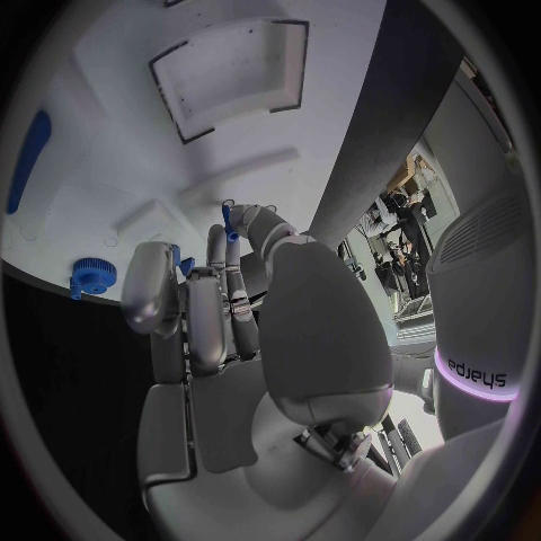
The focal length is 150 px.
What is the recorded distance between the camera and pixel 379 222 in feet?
6.352

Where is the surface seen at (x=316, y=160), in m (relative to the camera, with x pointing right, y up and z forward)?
(0.049, 0.086, 0.130)

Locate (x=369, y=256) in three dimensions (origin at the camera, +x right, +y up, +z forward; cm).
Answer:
(211.7, 22.4, 271.4)

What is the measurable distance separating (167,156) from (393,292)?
3.435m

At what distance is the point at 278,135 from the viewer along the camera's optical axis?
0.097 metres

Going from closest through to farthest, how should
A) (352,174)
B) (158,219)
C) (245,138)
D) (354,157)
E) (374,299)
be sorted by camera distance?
(245,138) < (158,219) < (354,157) < (352,174) < (374,299)

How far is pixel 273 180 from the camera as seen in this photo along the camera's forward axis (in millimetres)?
129

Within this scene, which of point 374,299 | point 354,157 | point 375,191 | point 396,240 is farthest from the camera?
point 374,299

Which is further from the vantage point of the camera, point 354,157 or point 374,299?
point 374,299

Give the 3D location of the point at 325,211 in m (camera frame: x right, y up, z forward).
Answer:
(0.101, 0.081, 0.243)

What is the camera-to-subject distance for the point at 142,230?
0.360 ft

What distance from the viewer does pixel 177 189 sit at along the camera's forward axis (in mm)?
103

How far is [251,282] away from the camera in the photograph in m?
0.438

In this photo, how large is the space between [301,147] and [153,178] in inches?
4.67

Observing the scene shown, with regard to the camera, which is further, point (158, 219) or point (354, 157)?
point (354, 157)

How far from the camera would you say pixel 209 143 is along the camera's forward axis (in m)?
0.084

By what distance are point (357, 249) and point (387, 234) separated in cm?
78.9

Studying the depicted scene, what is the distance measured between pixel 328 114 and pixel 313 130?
0.016 m

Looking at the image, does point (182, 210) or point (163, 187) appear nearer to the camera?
point (163, 187)

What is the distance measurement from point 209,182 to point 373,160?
0.209 m

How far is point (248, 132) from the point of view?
8.8 centimetres

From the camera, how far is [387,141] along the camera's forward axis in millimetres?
129

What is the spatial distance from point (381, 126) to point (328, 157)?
75 mm
